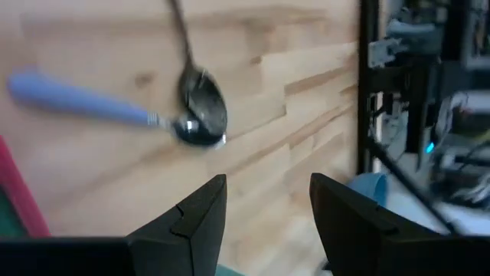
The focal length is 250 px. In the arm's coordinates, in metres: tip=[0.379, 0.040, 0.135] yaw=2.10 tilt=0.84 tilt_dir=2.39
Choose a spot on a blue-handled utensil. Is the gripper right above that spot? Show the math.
Blue-handled utensil: pixel (34, 90)
Going straight down, the gripper lands at: (132, 146)
Gap right in the picture ≈ -0.061 m
Gap up in the picture ≈ 0.044 m
Picture right, in the arm's axes = (cos(yaw), sin(yaw)) = (cos(2.10), sin(2.10)) = (-0.505, 0.863)
Picture up, in the arm's axes = (-sin(yaw), cos(yaw)) = (-0.863, -0.505)
Move = gap right * picture right + gap up * picture up = -0.061 * (-0.505, 0.863) + 0.044 * (-0.863, -0.505) = (-0.007, -0.075) m
Goal = tip + move = (0.379, 0.040) + (-0.007, -0.075) = (0.372, -0.035) m
Distance to move = sqrt((-0.007)^2 + (-0.075)^2) = 0.075 m
Lined up (within 0.02 m)? 0.075 >= 0.02, so no
